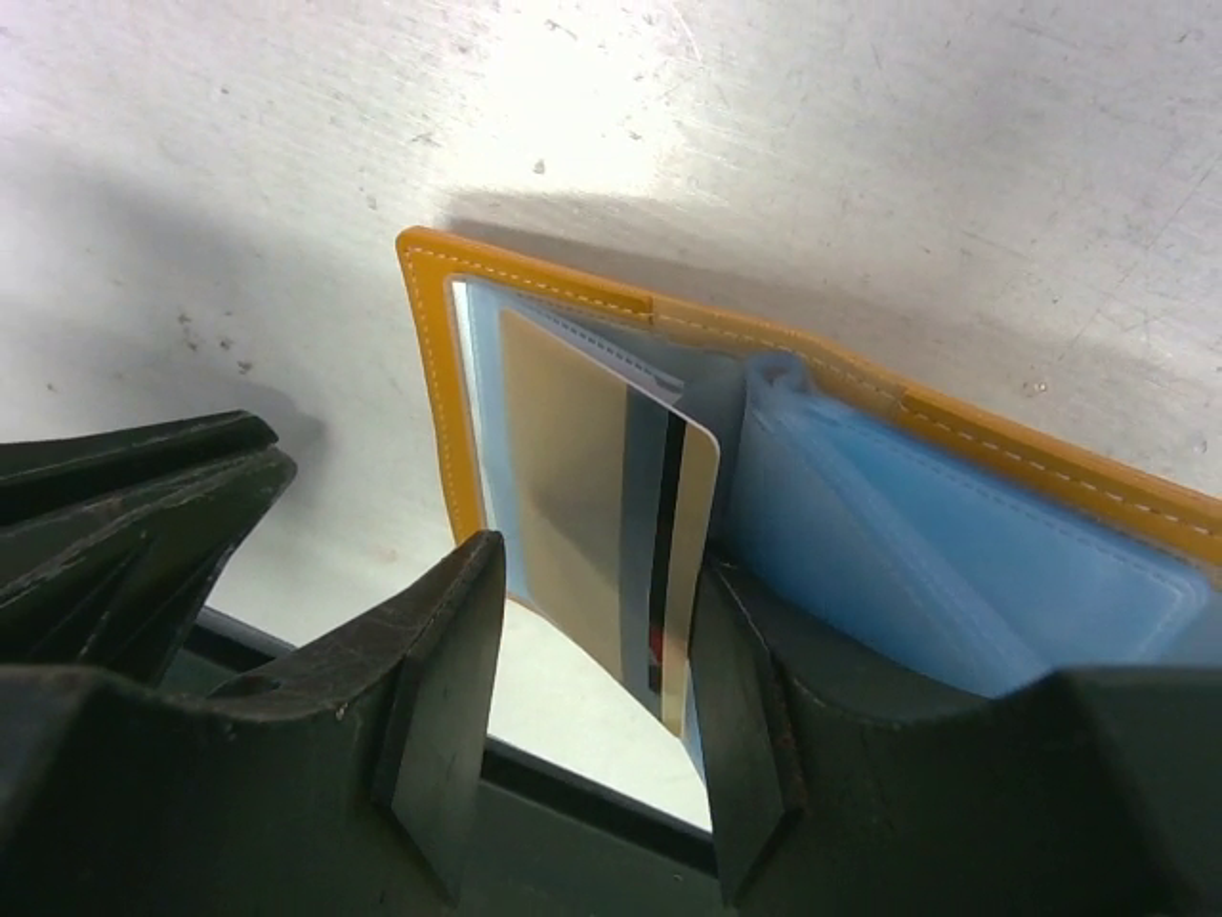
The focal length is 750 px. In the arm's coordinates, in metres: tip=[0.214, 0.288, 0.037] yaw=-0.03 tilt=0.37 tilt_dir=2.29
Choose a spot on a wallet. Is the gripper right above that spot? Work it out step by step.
Wallet: pixel (625, 428)
Where the gripper would land: (592, 550)
Gap right in the picture ~ 0.008 m
Gap up in the picture ~ 0.034 m
Picture right, in the arm's axes = (cos(yaw), sin(yaw)) = (cos(-0.03), sin(-0.03)) = (1.000, -0.030)
Picture up, in the arm's axes = (-sin(yaw), cos(yaw)) = (0.030, 1.000)
Move = gap right * picture right + gap up * picture up = 0.008 * (1.000, -0.030) + 0.034 * (0.030, 1.000) = (0.009, 0.034) m
Target = tip + move = (0.214, 0.288) + (0.009, 0.034) = (0.223, 0.322) m
Distance to move = sqrt(0.009**2 + 0.034**2) = 0.035 m
Lined up (within 0.02 m)? 0.035 >= 0.02, so no
